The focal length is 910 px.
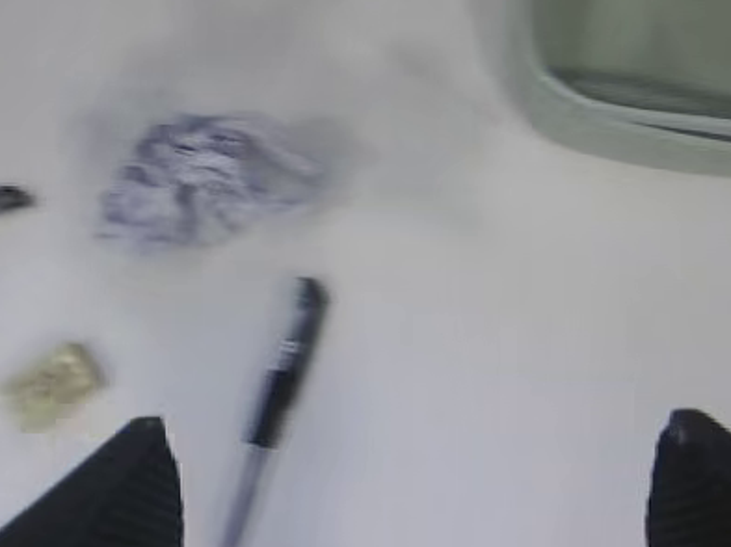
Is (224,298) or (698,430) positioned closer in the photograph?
(698,430)

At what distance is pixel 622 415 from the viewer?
0.361m

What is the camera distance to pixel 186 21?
394mm

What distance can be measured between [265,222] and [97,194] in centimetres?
7.0

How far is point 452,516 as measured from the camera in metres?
0.358

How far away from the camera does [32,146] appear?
15.26 inches

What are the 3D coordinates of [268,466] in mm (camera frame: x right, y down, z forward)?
(-38, 75, 363)

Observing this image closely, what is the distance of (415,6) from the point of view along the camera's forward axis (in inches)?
15.36

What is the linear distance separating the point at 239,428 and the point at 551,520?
128 millimetres

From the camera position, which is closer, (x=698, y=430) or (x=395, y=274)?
(x=698, y=430)

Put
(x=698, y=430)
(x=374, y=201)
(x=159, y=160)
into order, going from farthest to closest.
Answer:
(x=374, y=201) → (x=159, y=160) → (x=698, y=430)

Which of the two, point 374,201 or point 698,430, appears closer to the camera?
point 698,430

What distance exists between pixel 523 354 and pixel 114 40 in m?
0.217

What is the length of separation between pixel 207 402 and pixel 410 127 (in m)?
0.140

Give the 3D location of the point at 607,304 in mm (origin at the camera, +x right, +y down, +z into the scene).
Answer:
(99, 13, 368)

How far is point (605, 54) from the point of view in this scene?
0.380 metres

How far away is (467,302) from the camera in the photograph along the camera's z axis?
37.0 cm

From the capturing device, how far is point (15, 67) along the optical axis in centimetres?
39.4

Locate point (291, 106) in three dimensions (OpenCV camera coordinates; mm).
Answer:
(-31, -70, 386)

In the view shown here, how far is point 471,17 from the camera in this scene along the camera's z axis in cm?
38.8

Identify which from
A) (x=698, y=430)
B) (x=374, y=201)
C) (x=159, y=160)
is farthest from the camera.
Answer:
(x=374, y=201)

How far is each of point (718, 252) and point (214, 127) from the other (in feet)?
0.682

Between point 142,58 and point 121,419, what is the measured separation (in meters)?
0.150
